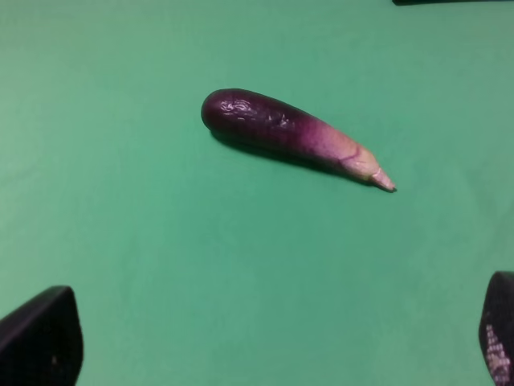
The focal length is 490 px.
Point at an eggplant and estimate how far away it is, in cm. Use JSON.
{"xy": [289, 134], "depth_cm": 39.9}
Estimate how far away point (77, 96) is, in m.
0.487
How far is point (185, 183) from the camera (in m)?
0.428
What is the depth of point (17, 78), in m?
0.503
